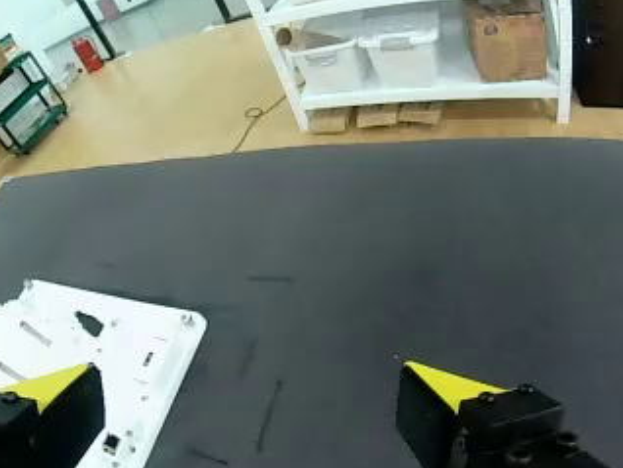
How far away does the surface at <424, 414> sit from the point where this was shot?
0.098 metres
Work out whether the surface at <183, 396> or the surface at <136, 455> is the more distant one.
the surface at <183, 396>
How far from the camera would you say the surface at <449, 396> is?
0.089 metres
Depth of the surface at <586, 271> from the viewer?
0.274 metres
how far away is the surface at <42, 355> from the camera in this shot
0.369 metres
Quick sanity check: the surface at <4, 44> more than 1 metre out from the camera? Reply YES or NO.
YES
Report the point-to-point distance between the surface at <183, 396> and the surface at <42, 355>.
0.197 metres
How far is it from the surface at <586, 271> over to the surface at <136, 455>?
0.377 metres
